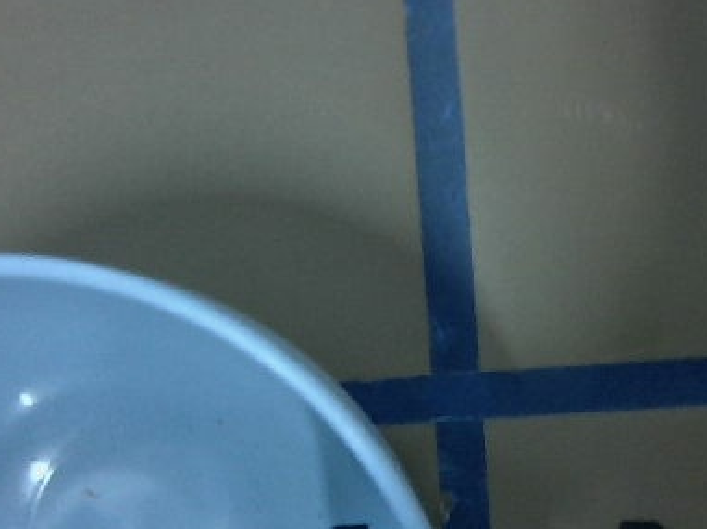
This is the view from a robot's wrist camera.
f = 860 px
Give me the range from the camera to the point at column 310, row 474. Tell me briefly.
Depth: 176 mm.

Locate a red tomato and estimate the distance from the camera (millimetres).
I can't tell, because I don't see any red tomato.

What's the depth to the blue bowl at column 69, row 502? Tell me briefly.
Roughly 185 mm.

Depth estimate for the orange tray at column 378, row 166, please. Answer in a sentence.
I don't see an orange tray.

